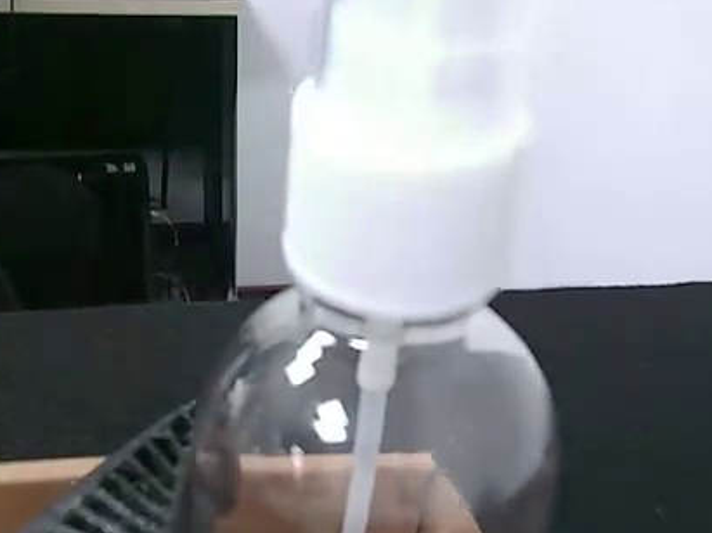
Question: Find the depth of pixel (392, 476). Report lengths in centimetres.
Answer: Around 8.9 centimetres

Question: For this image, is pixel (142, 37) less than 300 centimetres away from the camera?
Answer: Yes

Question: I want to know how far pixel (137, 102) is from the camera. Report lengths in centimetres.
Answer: Around 154.1 centimetres

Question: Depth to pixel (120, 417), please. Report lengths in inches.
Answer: Around 8.9 inches

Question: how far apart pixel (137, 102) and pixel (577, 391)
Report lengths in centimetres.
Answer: Around 142.9 centimetres

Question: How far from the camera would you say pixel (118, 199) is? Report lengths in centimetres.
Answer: Around 134.3 centimetres

